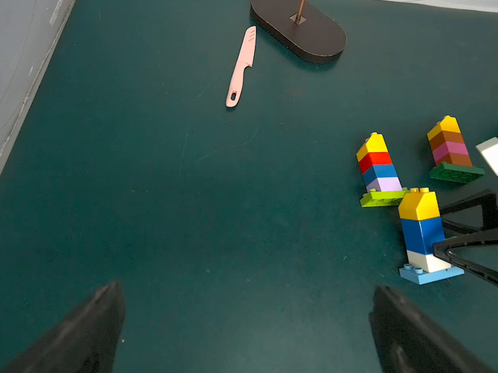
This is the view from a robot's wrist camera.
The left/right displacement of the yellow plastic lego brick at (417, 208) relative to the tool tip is 21 cm to the right.
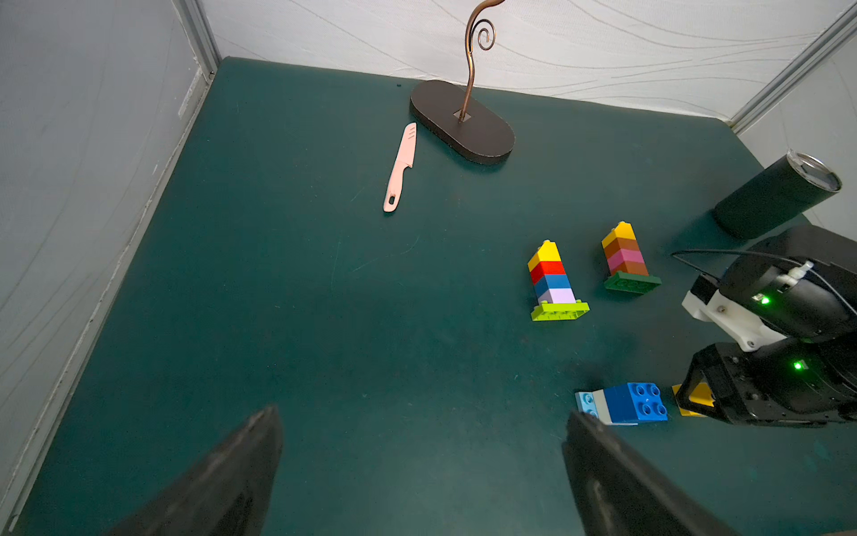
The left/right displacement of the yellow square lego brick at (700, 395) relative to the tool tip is 30 cm to the right.
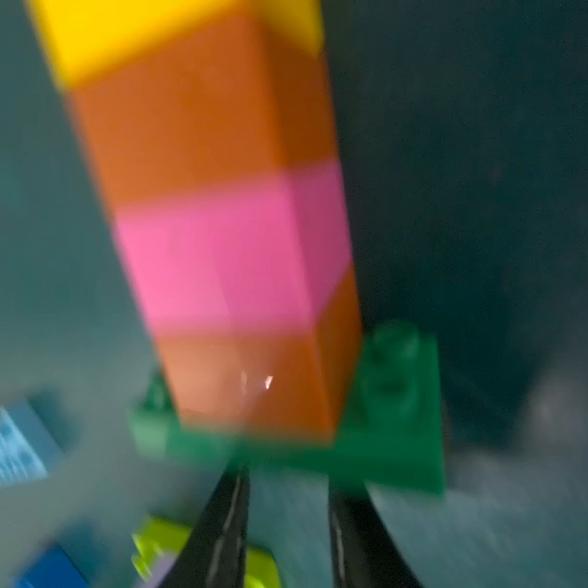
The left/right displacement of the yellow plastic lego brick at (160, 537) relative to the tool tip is 5 cm to the left.
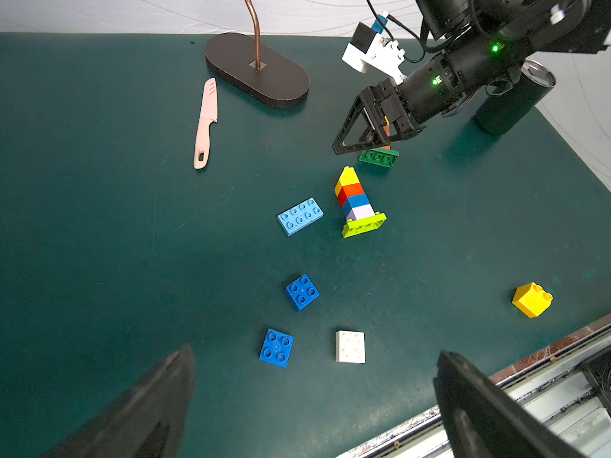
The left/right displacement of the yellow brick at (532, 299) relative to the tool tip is 32 cm to the right.
